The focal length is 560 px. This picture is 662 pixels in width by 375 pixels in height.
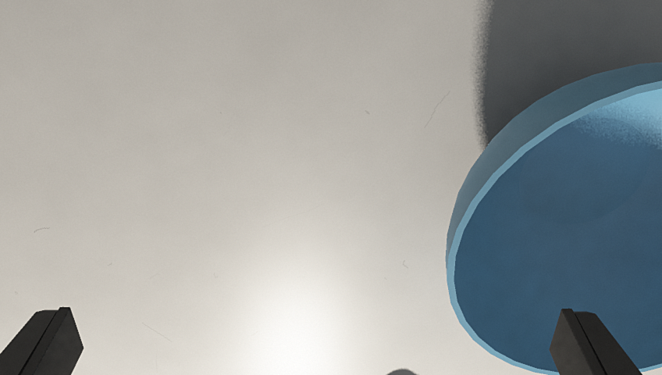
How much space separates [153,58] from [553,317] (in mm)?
237

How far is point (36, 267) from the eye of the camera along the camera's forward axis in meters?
0.315

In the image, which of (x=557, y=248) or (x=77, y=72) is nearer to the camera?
(x=77, y=72)

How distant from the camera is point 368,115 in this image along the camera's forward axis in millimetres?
265

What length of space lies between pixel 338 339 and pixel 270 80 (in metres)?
0.180

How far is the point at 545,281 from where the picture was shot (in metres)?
0.301

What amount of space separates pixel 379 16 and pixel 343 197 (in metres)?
0.096

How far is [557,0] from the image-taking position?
0.773ft

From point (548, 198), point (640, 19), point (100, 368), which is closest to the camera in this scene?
point (640, 19)

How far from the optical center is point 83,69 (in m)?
0.248

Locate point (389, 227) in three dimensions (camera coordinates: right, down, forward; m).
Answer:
(0.032, 0.022, 0.304)

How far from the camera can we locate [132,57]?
0.806 feet

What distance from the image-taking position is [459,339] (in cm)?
35.8

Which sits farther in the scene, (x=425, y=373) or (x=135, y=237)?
(x=425, y=373)

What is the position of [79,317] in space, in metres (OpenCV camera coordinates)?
(-0.153, 0.079, 0.338)

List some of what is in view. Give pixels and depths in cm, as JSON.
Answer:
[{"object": "bowl", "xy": [565, 222], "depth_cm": 29.9}]

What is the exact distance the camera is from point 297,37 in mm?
242

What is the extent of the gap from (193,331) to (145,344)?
34mm
